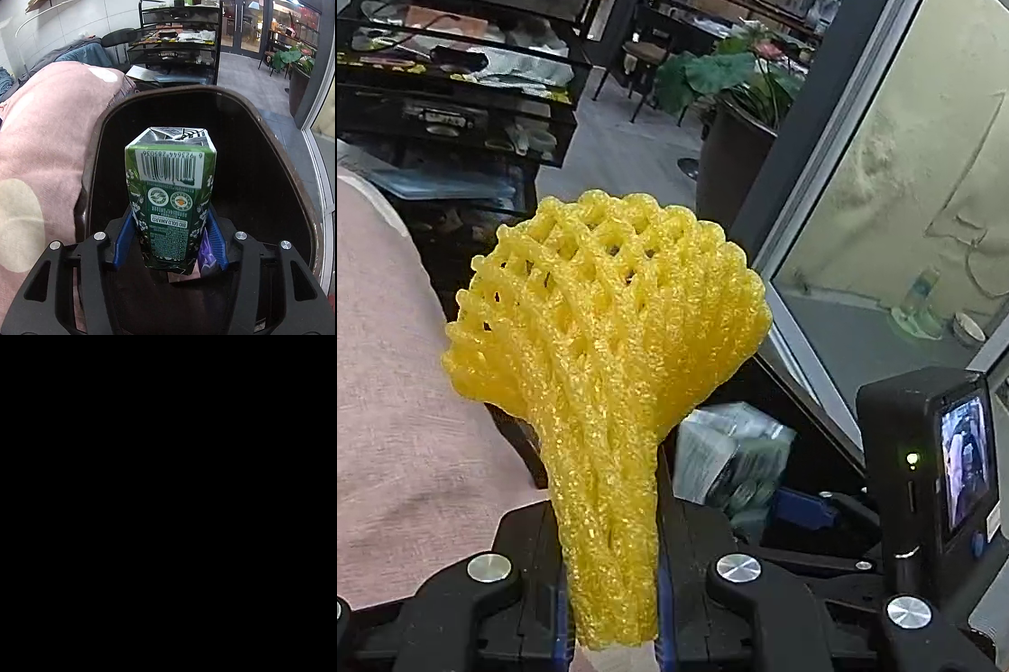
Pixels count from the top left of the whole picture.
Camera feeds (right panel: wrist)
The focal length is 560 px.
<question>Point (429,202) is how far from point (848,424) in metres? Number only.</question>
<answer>1.16</answer>
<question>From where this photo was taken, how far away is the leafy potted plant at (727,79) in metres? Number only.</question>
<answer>1.86</answer>
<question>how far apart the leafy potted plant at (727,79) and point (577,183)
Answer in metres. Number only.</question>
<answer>0.79</answer>
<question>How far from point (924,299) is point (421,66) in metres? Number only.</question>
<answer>2.10</answer>
